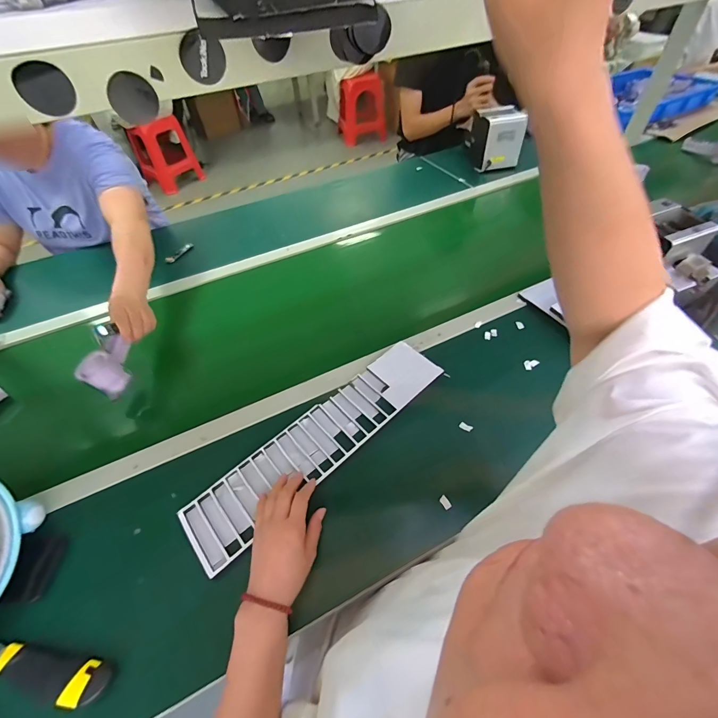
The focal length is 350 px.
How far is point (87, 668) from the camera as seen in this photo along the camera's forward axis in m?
0.40

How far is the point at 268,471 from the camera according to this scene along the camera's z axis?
54.2cm

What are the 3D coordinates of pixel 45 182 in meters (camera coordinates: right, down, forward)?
(-0.805, -0.454, 0.903)

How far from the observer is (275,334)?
2.698 feet

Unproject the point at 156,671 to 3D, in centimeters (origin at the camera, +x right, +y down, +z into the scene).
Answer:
(-24.2, 37.3, 42.0)

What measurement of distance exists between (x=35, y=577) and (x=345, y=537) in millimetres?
409

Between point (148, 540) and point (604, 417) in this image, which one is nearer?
point (604, 417)

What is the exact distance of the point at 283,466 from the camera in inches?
21.54

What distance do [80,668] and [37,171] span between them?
1080 mm

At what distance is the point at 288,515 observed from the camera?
457mm

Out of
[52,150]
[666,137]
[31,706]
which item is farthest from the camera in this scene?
[666,137]

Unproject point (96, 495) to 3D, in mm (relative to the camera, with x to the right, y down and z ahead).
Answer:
(-391, 204, 523)

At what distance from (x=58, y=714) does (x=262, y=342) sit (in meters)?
0.61

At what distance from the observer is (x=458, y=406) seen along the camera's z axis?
0.60 m

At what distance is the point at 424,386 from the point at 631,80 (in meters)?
2.04

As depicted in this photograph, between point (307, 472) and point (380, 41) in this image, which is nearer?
point (380, 41)

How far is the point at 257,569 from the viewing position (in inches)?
16.98

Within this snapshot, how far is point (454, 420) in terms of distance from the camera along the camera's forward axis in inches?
23.09

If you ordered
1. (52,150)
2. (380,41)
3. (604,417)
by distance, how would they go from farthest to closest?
1. (52,150)
2. (380,41)
3. (604,417)

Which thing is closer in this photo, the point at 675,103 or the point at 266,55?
the point at 266,55

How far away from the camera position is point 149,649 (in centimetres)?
42.7

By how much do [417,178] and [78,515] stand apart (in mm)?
1256

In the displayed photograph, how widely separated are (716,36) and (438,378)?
2.27m
